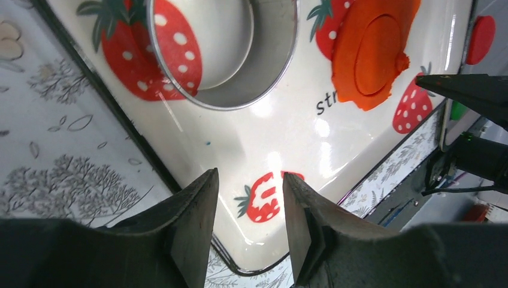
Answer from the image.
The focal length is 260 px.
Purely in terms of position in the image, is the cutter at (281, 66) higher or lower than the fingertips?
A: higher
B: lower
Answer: A
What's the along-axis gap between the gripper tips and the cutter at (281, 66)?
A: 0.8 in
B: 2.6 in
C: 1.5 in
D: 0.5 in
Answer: C
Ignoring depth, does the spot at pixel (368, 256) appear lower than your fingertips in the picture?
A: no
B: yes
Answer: B
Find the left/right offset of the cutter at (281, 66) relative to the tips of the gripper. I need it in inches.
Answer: 0.6 in to the right
